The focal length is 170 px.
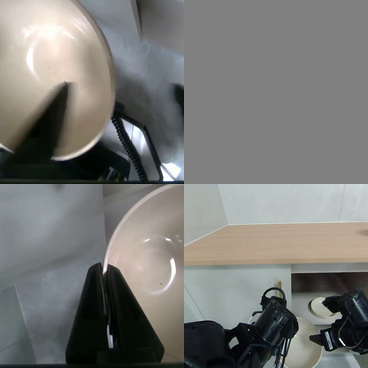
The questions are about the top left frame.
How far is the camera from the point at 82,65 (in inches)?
6.04

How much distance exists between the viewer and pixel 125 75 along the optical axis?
67.6 cm

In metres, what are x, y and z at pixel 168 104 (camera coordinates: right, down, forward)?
(0.296, 0.047, 0.618)

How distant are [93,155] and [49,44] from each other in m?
0.41

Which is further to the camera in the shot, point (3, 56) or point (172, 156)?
point (172, 156)

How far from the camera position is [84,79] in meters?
0.15

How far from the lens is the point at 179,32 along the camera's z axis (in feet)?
1.53

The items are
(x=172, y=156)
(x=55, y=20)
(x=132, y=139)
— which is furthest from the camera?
(x=172, y=156)

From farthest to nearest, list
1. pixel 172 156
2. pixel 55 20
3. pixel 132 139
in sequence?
pixel 172 156 > pixel 132 139 > pixel 55 20

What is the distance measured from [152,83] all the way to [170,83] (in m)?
0.07

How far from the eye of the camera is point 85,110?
15.7 cm

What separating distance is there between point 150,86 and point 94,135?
55.4 cm

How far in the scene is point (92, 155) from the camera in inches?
19.72

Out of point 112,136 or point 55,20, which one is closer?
point 55,20

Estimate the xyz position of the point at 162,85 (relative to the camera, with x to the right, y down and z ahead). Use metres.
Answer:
(0.274, -0.027, 0.624)

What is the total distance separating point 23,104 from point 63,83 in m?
0.04

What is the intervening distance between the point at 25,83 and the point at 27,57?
1.01 inches

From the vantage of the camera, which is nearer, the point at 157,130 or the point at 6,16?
the point at 6,16

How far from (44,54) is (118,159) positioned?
0.40 metres

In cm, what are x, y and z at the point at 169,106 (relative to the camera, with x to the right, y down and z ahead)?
(30.2, 5.4, 61.6)

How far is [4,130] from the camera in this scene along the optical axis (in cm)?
15.9

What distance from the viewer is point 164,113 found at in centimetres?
62.5

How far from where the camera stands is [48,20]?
0.14 meters
